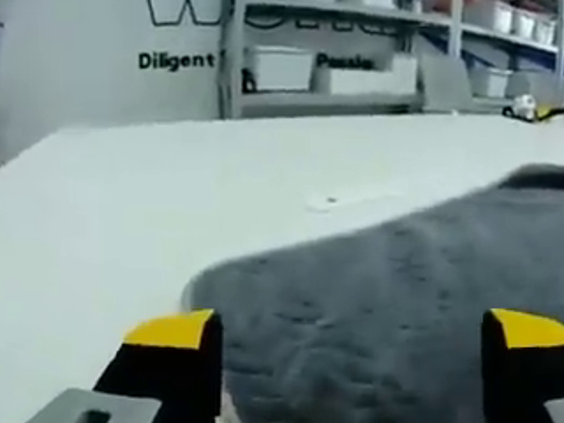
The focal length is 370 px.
Prompt: What's the z-distance of the white table @ <43, 242> from the camera (centimetres)?
Response: 29.2cm

Prompt: How far is the grey towel @ <483, 277> from where the picture was taken (centimetres)?
Response: 23.5cm

Prompt: Measure how far the grey towel @ <483, 277> and pixel <319, 113> are from each other. [centimetres]
Response: 259.3cm

Prompt: So how far away from us is pixel <129, 270> in this picture (centimetres)?
Response: 26.5cm

Prompt: Which is nearer to us in this shot, pixel <319, 113> or pixel <48, 129>?
Response: Pixel <48, 129>

Prompt: does pixel <295, 249> exceed 60cm in distance from the camera
Response: No

Prompt: Tell me how far it is between the white table @ <43, 242> and pixel <129, 270>. [centimetres]
Response: 11.0cm

